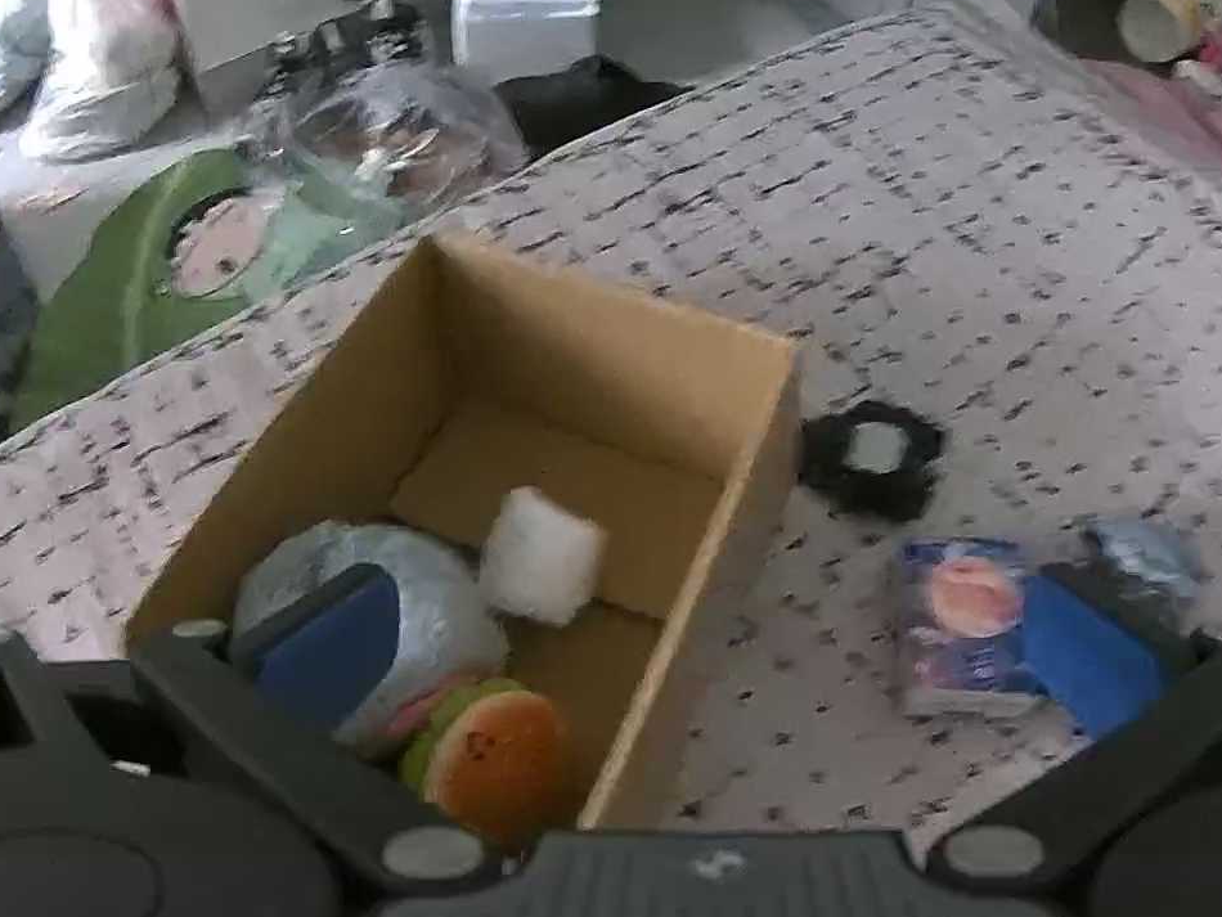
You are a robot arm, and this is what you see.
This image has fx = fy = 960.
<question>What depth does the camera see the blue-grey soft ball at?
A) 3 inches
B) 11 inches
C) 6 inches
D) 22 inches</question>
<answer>B</answer>
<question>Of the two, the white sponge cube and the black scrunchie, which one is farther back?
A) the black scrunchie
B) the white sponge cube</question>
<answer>A</answer>
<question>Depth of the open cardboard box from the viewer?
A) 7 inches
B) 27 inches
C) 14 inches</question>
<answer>C</answer>
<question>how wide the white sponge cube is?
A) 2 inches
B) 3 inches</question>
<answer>A</answer>
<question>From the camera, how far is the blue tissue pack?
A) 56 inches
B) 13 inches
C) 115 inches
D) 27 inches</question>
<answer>B</answer>
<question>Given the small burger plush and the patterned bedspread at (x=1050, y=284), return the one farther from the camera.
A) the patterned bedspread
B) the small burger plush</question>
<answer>A</answer>
